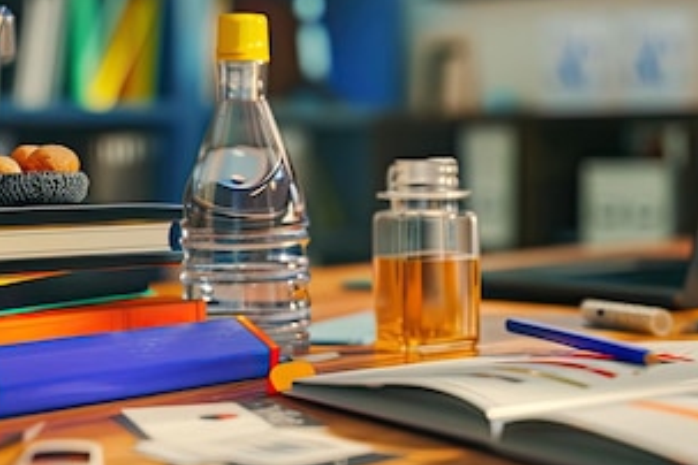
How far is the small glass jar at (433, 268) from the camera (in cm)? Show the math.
Edge pixels: (423, 158), (429, 354)
Physical size parallel to the image plane: about 12.6 cm
Size in the image = sqrt((429 - 423)^2 + (354 - 158)^2) = 196 px
Focal length: about 1600 px
Distance = focal length * physical size / size in the image = 1600 * 12.6 / 196 = 102.9 cm
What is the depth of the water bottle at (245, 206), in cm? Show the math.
Edge pixels: (247, 13), (247, 319)
Physical size parallel to the image plane: about 19.7 cm
Size in the image = 319 - 13 = 306 px
Distance = focal length * physical size / size in the image = 1600 * 19.7 / 306 = 103.0 cm
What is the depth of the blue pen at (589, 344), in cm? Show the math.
Edge pixels: (504, 323), (655, 359)
Physical size parallel to the image plane: about 8.9 cm
Size in the image = sqrt((655 - 504)^2 + (359 - 323)^2) = 155 px
Distance = focal length * physical size / size in the image = 1600 * 8.9 / 155 = 91.9 cm
